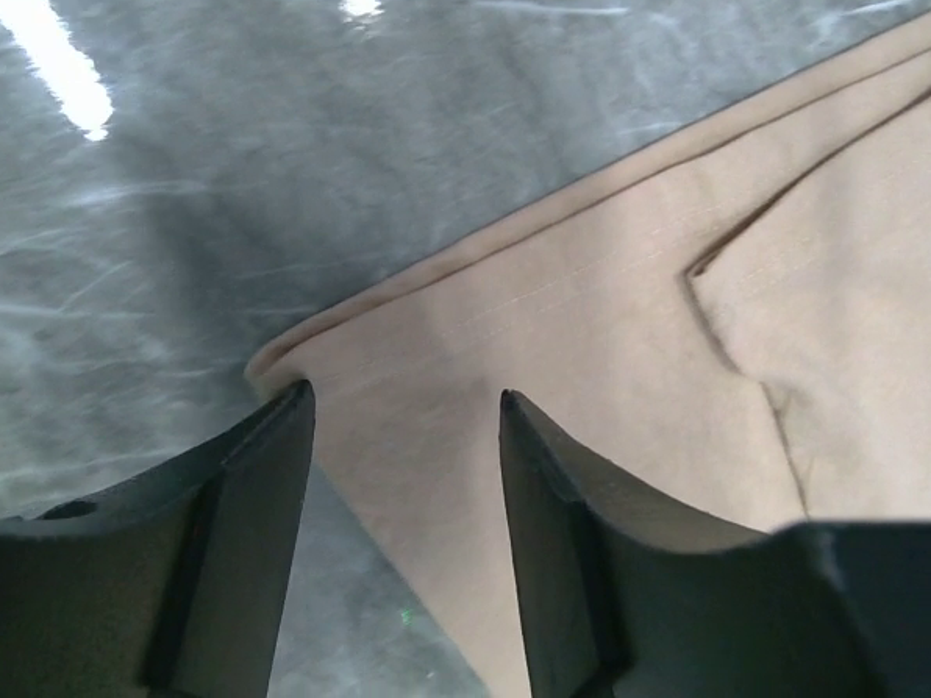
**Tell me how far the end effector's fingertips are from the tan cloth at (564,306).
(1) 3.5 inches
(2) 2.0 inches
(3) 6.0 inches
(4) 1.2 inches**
(2) 2.0 inches

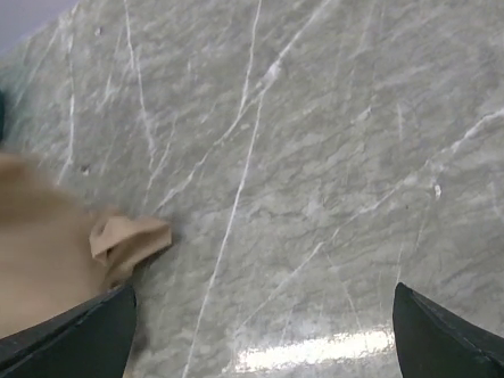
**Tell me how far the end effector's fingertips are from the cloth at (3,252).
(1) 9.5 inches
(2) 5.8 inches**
(1) 9.5 inches

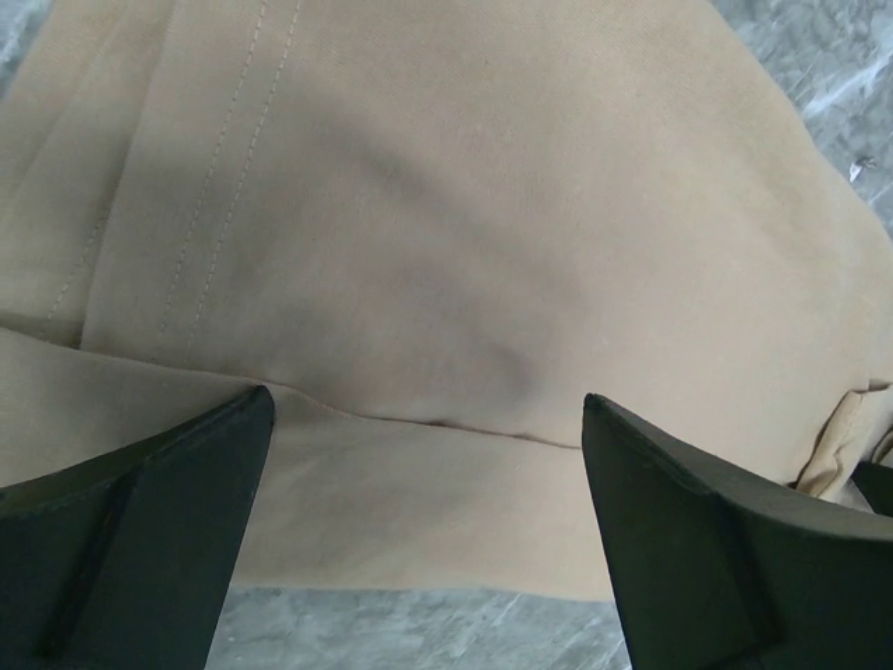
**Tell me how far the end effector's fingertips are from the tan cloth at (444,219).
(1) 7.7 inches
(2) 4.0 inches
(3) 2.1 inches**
(3) 2.1 inches

